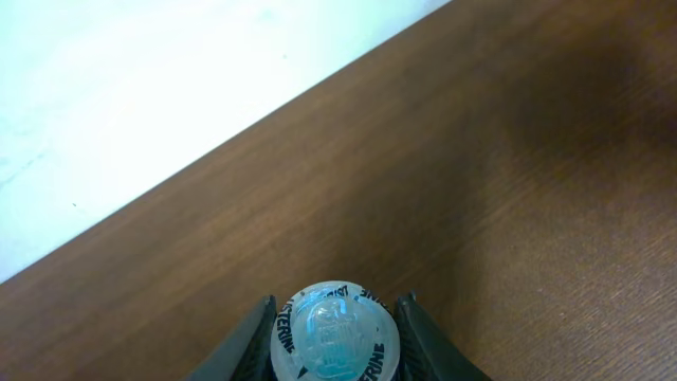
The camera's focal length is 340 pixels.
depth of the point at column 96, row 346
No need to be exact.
around 30 cm
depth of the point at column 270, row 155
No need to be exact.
around 36 cm
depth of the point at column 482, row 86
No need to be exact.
around 33 cm
